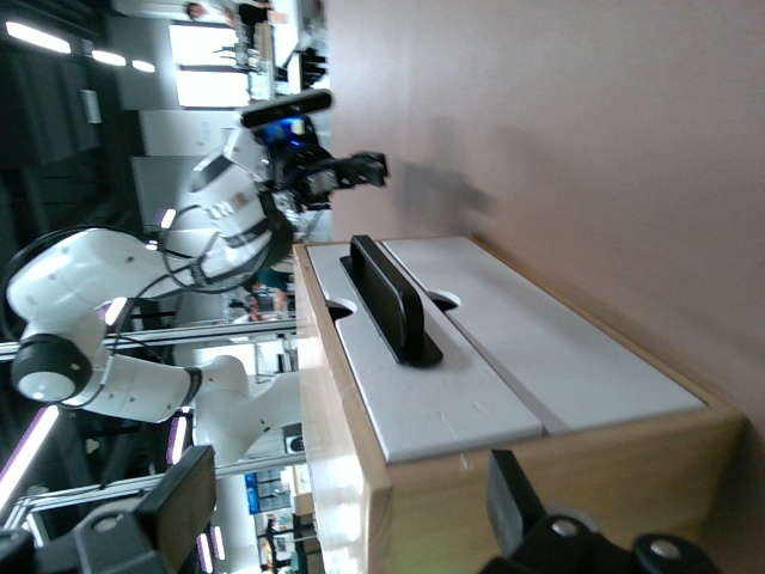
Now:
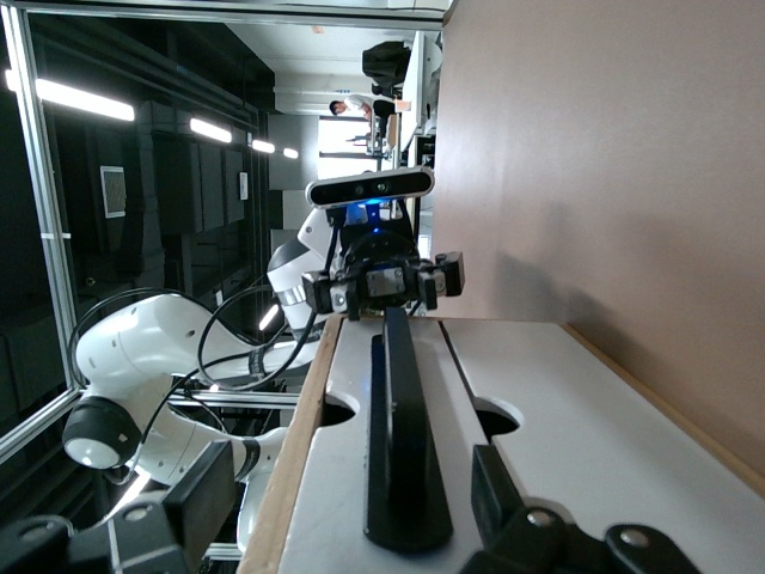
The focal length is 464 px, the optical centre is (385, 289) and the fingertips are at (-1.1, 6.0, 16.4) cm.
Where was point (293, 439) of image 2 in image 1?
[323, 328]
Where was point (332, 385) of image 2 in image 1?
[329, 294]
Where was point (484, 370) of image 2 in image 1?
[426, 273]
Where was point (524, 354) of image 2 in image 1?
[448, 260]
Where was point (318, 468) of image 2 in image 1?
[350, 339]
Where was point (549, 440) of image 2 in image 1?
[478, 310]
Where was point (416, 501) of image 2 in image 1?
[419, 345]
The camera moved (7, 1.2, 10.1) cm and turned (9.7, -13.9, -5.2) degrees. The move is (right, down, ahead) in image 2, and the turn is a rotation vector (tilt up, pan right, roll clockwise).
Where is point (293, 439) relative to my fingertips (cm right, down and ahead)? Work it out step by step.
Match in image 1: (323, 328)
Lens distortion: small
Corrected for the turn = (323, 328) rotated by (-9.7, 13.9, 5.2) degrees = (429, 408)
Shift in x = 429 - 293 = 136 px
Pixels from centre = 429 - 385 = 44 px
Depth = (focal length · move right - pixels from centre · move ahead) / shift = (464 · 7 - 44 · 10.1) / 136 = (3248 - 444.4) / 136 = 2803.6 / 136 = 20.6 cm
Right of the camera = (x - centre x) · depth / focal length = (293 - 385) · 20.6 / 464 = -4.1 cm
Down from the camera = (y - centre y) · depth / focal length = (439 - 289) · 20.6 / 464 = 6.7 cm
Offset = (right, down, depth) - fingertips = (-4.1, 6.7, 20.6) - (-1.1, 6.0, 16.4) = (-3.0, 0.7, 4.2) cm
Would closing now pinch that exact spot? no
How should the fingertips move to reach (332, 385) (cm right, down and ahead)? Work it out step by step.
Match in image 1: (329, 294)
Lens distortion: small
Corrected for the turn = (329, 294) rotated by (-9.7, 13.9, 5.2) degrees = (438, 374)
Shift in x = 438 - 332 = 106 px
Pixels from centre = 438 - 385 = 53 px
Depth = (focal length · move right - pixels from centre · move ahead) / shift = (464 · 7 - 53 · 10.1) / 106 = (3248 - 535.3) / 106 = 2712.7 / 106 = 25.6 cm
Right of the camera = (x - centre x) · depth / focal length = (332 - 385) · 25.6 / 464 = -2.9 cm
Down from the camera = (y - centre y) · depth / focal length = (385 - 289) · 25.6 / 464 = 5.3 cm
Offset = (right, down, depth) - fingertips = (-2.9, 5.3, 25.6) - (-1.1, 6.0, 16.4) = (-1.8, -0.7, 9.2) cm
Would closing now pinch that exact spot? no
